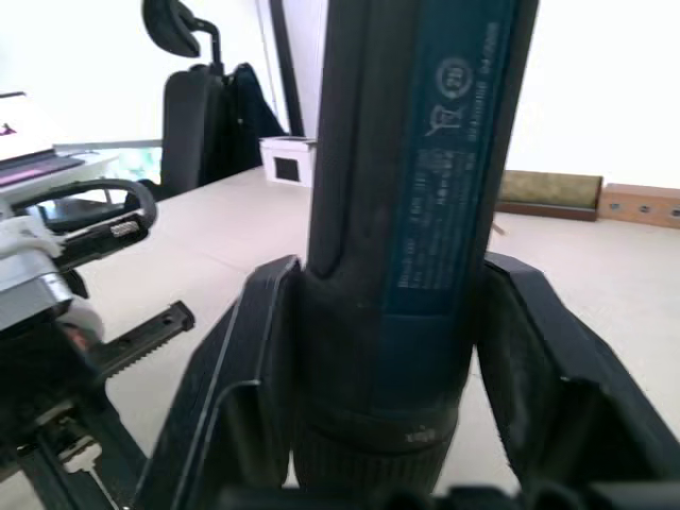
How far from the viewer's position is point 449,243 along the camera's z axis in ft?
0.225

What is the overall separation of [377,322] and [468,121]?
0.117 feet

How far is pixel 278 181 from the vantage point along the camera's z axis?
0.832 m

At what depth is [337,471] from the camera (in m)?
0.085

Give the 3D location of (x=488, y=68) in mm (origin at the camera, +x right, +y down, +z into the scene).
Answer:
(22, -27, 62)

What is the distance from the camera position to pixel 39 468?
0.142m

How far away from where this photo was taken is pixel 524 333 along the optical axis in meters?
0.064

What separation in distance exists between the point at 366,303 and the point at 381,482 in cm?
3.9

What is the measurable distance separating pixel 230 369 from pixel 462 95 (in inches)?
2.08

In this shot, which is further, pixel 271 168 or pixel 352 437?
pixel 271 168

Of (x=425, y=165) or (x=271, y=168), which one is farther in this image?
(x=271, y=168)

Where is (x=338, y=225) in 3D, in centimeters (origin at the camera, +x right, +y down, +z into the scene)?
(0.0, -0.4, 7.1)

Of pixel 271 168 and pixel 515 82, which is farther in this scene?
pixel 271 168

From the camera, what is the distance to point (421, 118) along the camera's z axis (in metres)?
0.063

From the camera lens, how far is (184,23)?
0.912 meters

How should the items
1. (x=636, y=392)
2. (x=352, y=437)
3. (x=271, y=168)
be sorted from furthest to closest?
(x=271, y=168) > (x=352, y=437) > (x=636, y=392)

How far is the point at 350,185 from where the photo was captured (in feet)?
0.225

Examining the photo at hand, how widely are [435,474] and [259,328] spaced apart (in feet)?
0.176

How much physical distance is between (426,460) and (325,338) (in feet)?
0.110

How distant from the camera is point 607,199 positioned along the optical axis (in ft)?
1.762

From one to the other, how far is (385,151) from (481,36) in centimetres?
2.1

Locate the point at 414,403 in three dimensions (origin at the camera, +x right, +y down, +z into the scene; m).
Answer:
(0.014, 0.028, 0.078)

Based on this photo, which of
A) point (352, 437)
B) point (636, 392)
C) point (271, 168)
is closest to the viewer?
point (636, 392)
